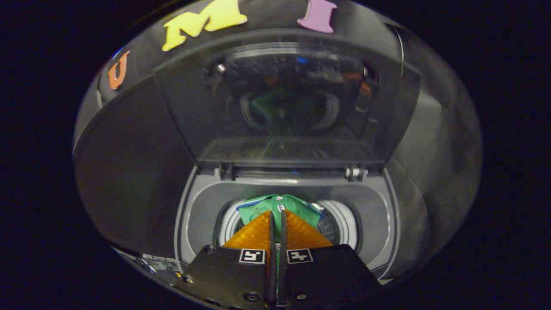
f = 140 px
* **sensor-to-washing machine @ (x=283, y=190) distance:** 0.212 m.
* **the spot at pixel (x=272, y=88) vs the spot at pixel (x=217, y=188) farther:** The spot at pixel (x=217, y=188).
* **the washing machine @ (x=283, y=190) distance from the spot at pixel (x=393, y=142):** 0.199 m.
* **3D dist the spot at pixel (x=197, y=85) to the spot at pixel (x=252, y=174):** 0.175 m.
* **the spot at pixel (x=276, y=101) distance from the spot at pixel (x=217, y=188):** 0.184 m.
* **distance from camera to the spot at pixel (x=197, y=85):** 0.128 m.
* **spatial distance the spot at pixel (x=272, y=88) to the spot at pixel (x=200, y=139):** 0.142 m.
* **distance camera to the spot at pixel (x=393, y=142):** 0.159 m.
